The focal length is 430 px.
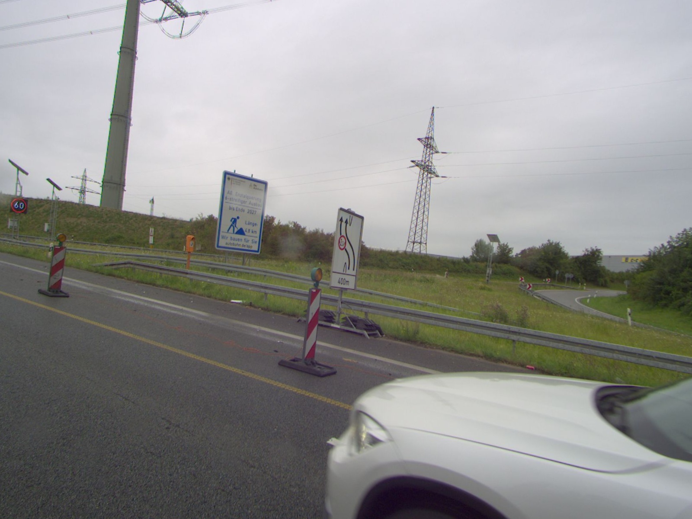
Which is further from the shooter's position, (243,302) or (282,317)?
(243,302)

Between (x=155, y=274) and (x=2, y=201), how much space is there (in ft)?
219

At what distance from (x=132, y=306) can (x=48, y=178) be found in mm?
40003

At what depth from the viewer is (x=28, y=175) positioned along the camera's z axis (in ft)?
113

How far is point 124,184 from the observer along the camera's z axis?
3094 inches

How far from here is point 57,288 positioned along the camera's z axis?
1037cm

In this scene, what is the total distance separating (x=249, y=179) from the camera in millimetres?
24393

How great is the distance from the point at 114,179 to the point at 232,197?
65148mm

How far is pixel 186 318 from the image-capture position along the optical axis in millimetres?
9506

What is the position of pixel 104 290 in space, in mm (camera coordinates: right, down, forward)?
(-7282, 905, 12650)

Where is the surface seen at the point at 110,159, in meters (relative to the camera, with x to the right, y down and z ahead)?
(-42.98, -17.45, 76.92)

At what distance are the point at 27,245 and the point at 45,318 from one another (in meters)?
27.2

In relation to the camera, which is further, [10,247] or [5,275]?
[10,247]

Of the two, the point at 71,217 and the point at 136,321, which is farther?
the point at 71,217

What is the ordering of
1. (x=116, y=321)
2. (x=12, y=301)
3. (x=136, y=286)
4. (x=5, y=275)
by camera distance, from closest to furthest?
(x=116, y=321) → (x=12, y=301) → (x=5, y=275) → (x=136, y=286)

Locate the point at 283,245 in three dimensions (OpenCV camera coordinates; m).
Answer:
(-9.53, -2.01, 64.03)

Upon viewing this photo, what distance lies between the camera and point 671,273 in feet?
130

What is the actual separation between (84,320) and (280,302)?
697 cm

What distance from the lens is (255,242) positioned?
25039mm

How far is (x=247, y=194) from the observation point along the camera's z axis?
80.0ft

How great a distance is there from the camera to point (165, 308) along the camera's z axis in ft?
35.6

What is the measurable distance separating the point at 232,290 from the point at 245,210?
9518 mm

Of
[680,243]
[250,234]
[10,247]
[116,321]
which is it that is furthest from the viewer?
[680,243]
